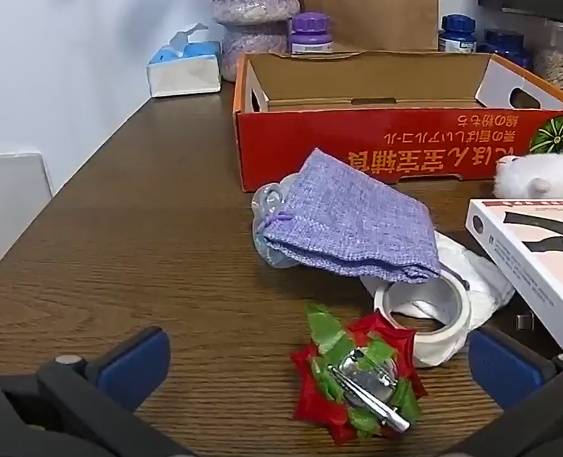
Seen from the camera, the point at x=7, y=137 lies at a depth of 904 millimetres.
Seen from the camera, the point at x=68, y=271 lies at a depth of 316 millimetres.
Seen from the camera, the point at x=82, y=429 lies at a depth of 73 millimetres.
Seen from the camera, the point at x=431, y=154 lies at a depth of 381 millimetres.
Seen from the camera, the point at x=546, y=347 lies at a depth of 226 millimetres.
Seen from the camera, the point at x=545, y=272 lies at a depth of 206 millimetres.
